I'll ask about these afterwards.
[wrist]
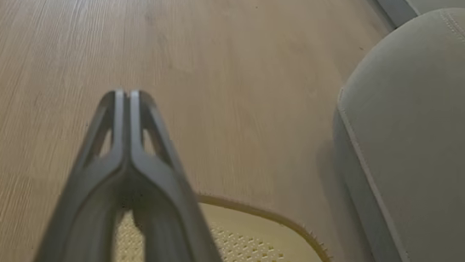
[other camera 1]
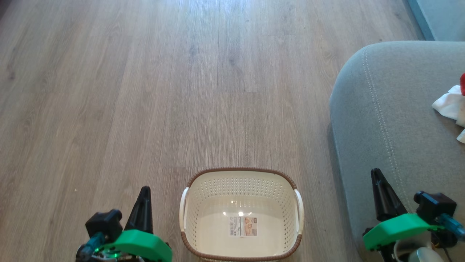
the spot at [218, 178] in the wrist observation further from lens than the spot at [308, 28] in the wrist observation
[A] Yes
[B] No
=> [B] No
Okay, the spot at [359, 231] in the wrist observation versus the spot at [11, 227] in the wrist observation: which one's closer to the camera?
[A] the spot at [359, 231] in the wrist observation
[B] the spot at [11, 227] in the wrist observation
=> [B] the spot at [11, 227] in the wrist observation
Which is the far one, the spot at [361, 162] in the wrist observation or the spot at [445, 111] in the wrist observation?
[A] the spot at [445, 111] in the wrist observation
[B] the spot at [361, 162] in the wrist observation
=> [B] the spot at [361, 162] in the wrist observation
